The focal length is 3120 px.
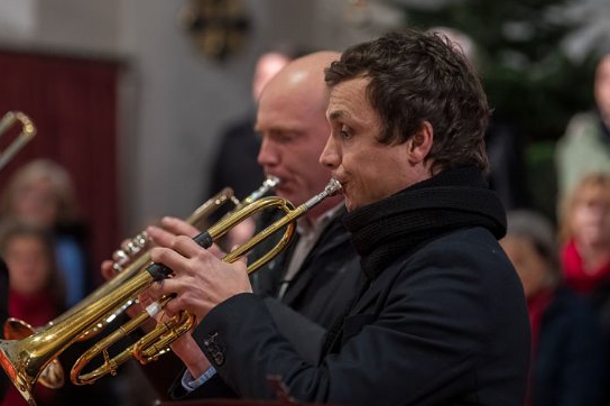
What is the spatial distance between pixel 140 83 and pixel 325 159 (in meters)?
16.4

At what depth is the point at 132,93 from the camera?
2310cm

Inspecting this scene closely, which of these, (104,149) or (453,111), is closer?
(453,111)

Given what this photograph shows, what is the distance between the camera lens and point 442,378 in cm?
637

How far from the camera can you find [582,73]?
22180 millimetres

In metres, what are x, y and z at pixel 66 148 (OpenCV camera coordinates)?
(-1.69, -0.39, 22.16)

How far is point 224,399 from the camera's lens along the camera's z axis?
6.49 metres

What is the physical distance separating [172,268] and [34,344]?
78cm

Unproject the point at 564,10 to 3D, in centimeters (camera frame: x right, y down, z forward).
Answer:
(210, -156, 2530)

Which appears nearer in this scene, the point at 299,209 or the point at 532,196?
the point at 299,209

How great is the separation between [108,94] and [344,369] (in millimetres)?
16377

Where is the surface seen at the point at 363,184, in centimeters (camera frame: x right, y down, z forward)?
(13, -4, 677)

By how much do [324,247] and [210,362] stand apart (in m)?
1.75

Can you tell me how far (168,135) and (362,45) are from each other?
53.4ft

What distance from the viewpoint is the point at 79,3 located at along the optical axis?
22.4 m

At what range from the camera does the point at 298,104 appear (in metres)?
8.89

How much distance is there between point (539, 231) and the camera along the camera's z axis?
13.9 meters

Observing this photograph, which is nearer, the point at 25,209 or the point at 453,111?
the point at 453,111

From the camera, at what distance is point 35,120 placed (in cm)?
2168

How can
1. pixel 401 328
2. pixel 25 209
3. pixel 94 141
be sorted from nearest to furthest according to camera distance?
pixel 401 328
pixel 25 209
pixel 94 141

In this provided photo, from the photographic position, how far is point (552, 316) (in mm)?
13771

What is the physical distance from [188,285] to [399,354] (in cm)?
57

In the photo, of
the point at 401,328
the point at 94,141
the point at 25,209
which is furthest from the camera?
the point at 94,141
